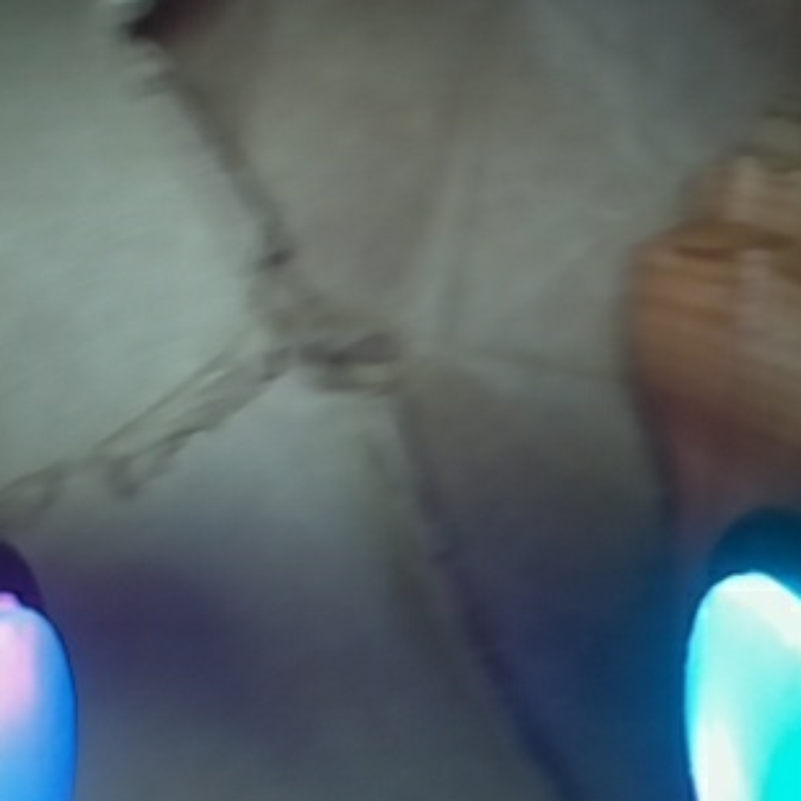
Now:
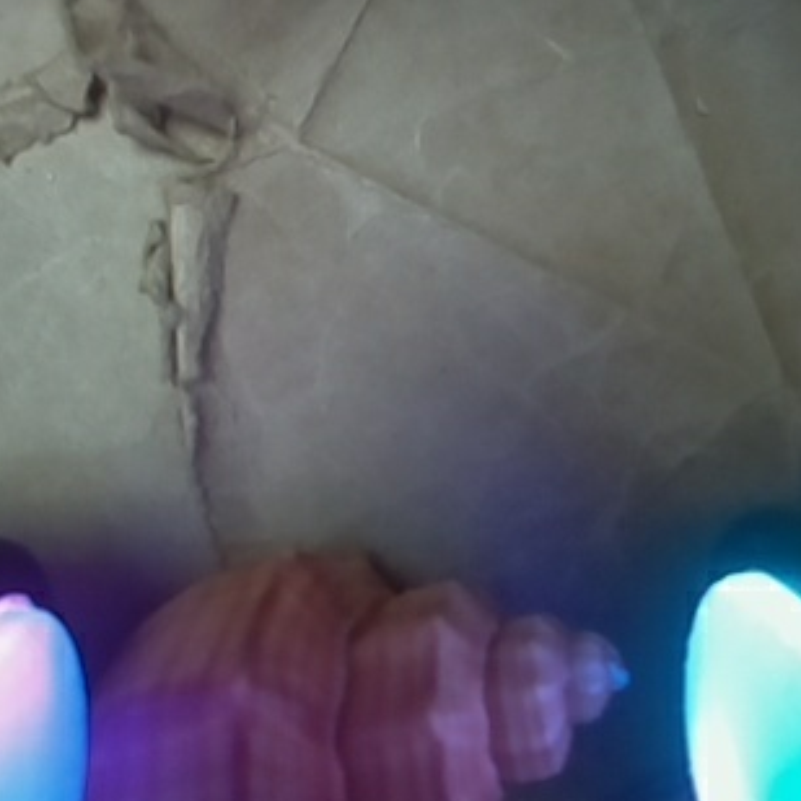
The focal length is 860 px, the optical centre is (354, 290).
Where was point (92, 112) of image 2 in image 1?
[274, 373]
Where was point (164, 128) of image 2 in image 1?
[337, 369]
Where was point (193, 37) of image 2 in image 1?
[338, 290]
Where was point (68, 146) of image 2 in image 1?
[262, 403]
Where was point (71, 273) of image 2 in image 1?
[294, 502]
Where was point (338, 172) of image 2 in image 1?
[478, 361]
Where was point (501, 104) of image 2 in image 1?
[585, 271]
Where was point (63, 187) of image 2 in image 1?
[269, 436]
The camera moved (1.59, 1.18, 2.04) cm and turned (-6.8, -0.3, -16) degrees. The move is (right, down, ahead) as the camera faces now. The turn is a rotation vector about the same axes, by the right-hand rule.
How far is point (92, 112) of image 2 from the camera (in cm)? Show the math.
Same point in image 1: (274, 373)
Lens distortion: small
Corrected for the turn = (274, 373) rotated by (6.8, 0.3, 16) degrees = (273, 247)
Disparity in x = 273 - 92 = 181 px
Pixels from centre = 273 - 354 = -81 px
Depth = (focal length * move right - pixels from centre * move ahead) / disparity = (860 * 1.59 - (-81) * 2.04) / 181 = (1367.4 - (-165.24)) / 181 = 1532.64 / 181 = 8.5 cm
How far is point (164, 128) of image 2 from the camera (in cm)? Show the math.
Same point in image 1: (337, 369)
Lens distortion: small
Corrected for the turn = (337, 369) rotated by (6.8, 0.3, 16) degrees = (335, 261)
Disparity in x = 335 - 164 = 171 px
Pixels from centre = 335 - 354 = -19 px
Depth = (focal length * move right - pixels from centre * move ahead) / disparity = (860 * 1.59 - (-19) * 2.04) / 171 = (1367.4 - (-38.76)) / 171 = 1406.16 / 171 = 8.2 cm
